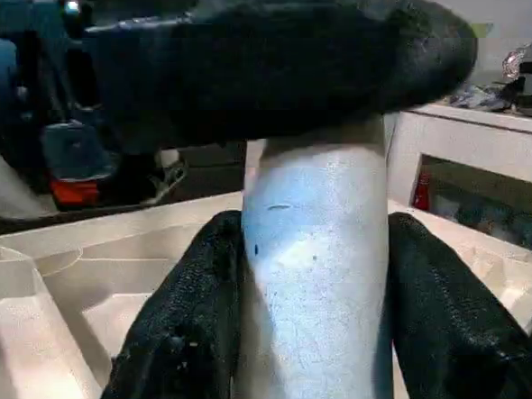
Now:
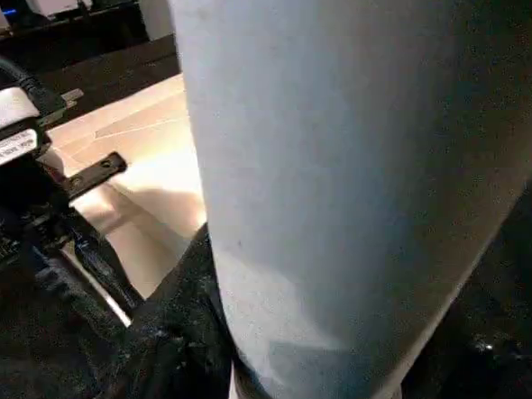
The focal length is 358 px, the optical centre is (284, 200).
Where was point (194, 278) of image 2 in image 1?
on the gripper
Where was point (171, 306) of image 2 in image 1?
on the gripper
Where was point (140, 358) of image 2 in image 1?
on the gripper
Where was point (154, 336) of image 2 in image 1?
on the gripper
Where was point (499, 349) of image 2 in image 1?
on the gripper
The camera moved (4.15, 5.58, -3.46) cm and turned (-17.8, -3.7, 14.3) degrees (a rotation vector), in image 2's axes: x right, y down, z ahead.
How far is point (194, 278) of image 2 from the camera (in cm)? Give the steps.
Match in image 1: it moves with the camera, so can't triangulate
Depth by eye ≈ 8.0 cm
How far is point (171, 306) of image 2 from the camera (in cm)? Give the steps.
Match in image 1: it moves with the camera, so can't triangulate
Depth by eye ≈ 7.3 cm
